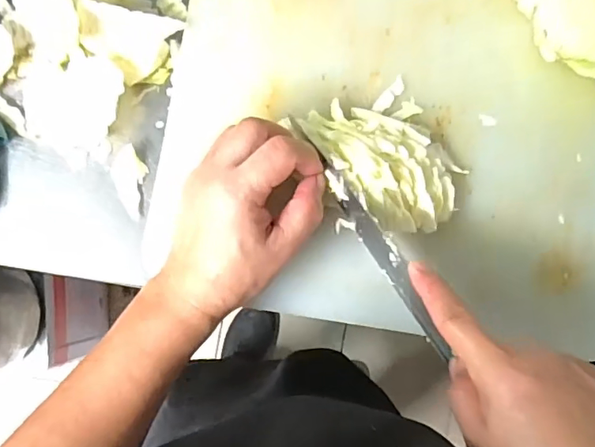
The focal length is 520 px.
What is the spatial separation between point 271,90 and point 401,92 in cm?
10.3

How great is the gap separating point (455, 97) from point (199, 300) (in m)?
0.26

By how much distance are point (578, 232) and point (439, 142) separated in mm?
136

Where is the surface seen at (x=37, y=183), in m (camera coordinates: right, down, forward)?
(-0.207, -0.030, 0.430)

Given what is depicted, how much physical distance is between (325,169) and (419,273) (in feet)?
0.33

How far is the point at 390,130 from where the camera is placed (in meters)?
0.40

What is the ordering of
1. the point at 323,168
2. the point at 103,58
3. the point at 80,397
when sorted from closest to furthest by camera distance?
the point at 80,397 → the point at 323,168 → the point at 103,58

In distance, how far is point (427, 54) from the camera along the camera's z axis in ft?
1.41

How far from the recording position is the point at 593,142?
423mm

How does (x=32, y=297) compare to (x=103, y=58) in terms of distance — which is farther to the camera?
(x=32, y=297)

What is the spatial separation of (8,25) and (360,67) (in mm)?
277

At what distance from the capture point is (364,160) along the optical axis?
362 mm

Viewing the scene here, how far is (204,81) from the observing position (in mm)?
414

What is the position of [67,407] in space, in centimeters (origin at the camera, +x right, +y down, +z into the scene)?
(-13.6, 11.0, 30.5)

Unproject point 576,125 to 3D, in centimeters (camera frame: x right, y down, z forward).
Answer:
(23.0, -7.9, 42.1)

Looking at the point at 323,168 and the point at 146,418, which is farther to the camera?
the point at 323,168

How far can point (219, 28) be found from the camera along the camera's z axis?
16.42 inches

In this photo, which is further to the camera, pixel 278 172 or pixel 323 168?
pixel 323 168

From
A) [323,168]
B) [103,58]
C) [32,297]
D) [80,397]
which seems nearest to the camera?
[80,397]

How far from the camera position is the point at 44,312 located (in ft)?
2.97

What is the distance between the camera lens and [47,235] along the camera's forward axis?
43.0 centimetres

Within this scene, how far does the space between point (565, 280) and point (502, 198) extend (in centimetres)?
8.4

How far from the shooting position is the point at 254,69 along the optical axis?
1.376ft
